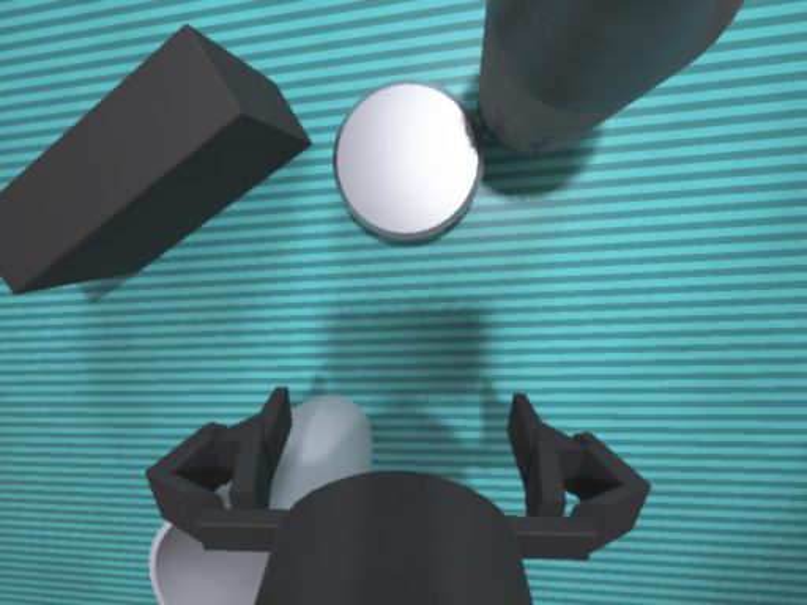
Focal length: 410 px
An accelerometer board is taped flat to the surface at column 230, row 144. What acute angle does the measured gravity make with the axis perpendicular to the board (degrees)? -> 90
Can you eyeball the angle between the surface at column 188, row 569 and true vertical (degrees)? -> 0
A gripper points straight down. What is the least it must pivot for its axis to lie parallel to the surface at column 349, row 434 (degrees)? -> 8
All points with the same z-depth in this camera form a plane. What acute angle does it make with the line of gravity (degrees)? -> 75
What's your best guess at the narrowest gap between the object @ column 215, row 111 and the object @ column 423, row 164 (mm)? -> 24
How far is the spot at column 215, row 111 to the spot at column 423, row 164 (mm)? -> 103
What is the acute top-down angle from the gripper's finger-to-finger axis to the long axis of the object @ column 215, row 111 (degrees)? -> 33
